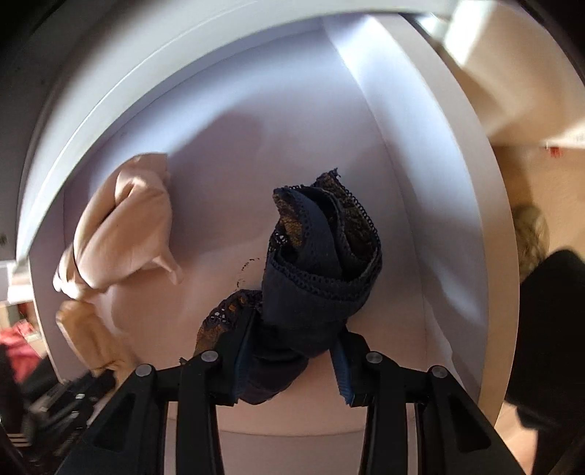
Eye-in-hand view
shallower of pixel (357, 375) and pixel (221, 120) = pixel (357, 375)
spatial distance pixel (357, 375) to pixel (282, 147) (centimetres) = 12
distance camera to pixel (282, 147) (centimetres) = 12
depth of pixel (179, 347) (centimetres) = 15
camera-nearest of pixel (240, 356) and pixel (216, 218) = pixel (240, 356)
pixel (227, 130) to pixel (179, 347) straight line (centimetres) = 16
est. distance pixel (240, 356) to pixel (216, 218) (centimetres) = 9
